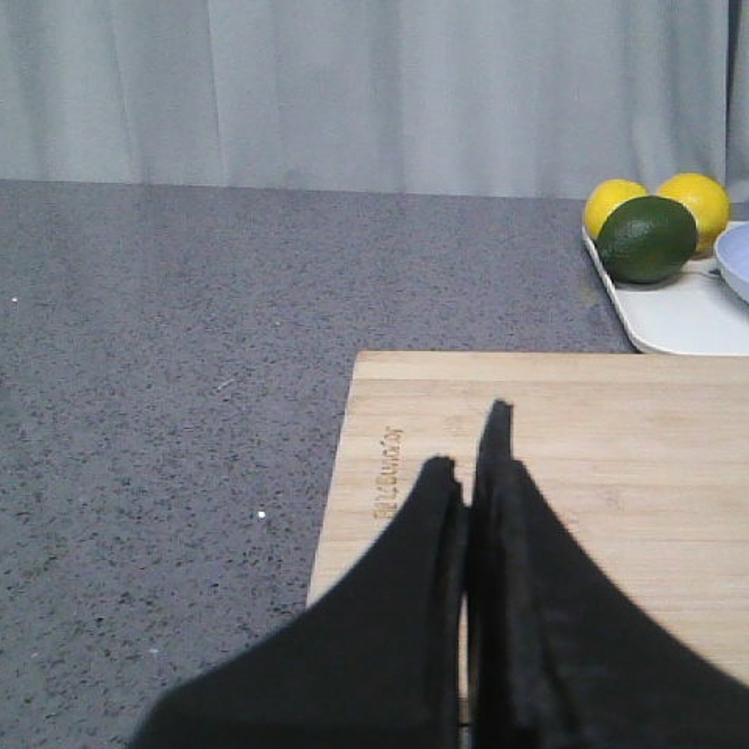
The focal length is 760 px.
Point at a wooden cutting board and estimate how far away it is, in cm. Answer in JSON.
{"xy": [707, 476], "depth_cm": 36.5}
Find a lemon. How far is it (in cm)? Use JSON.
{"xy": [610, 194], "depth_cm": 65.9}
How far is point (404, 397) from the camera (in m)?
0.418
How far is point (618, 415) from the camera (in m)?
0.411
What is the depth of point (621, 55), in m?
0.752
